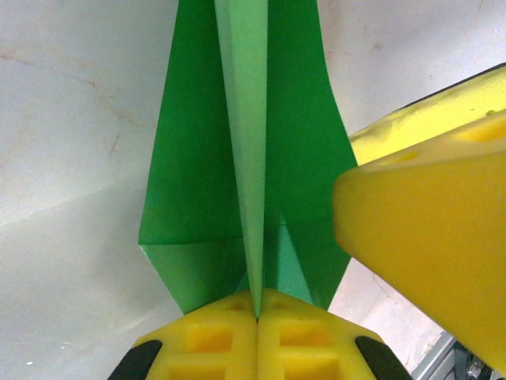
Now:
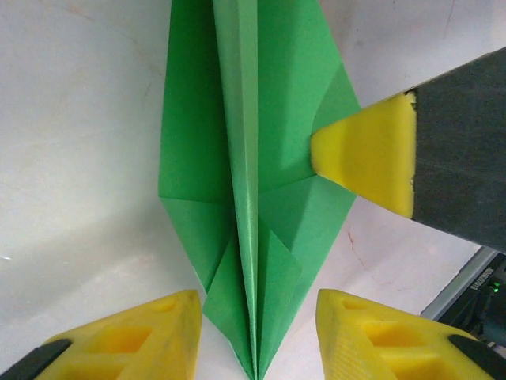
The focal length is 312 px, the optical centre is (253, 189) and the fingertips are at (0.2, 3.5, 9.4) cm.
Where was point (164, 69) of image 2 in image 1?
[137, 114]
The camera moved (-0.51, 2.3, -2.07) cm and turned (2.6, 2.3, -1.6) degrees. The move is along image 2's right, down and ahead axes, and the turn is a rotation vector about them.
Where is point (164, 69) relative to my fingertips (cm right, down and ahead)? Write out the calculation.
Match in image 1: (137, 114)
Lens distortion: small
Without the rotation = (137, 114) rotated by (-2.6, -2.3, 1.6) degrees = (126, 124)
Parallax in y = 124 - 69 = 55 px
Pixels from centre = 124 - 189 = -65 px
Depth = (focal length * move down - pixels from centre * move ahead) / parallax = (312 * 2.3 - (-65) * (-2.07)) / 55 = (717.6 - 134.55) / 55 = 583.05 / 55 = 10.6 cm
Right of the camera = (x - centre x) * depth / focal length = (164 - 253) * 10.6 / 312 = -3.0 cm
Down from the camera = (y - centre y) * depth / focal length = (69 - 189) * 10.6 / 312 = -4.1 cm
Offset = (right, down, depth) - fingertips = (-3.0, -4.1, 10.6) - (0.2, 3.5, 9.4) = (-3.2, -7.6, 1.2) cm
Between the fingers? no
